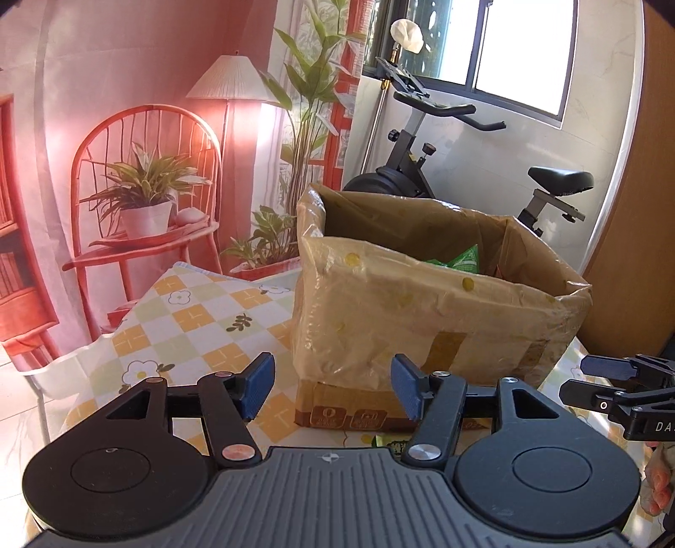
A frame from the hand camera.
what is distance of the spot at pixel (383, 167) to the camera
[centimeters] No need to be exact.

125 cm.

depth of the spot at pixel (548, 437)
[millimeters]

56 mm.

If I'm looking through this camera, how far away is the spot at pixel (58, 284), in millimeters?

554 mm.

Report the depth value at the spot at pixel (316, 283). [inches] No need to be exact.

9 in.

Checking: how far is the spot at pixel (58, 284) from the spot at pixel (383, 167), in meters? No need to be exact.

1.23 m.

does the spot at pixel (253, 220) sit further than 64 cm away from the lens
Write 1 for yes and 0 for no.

1

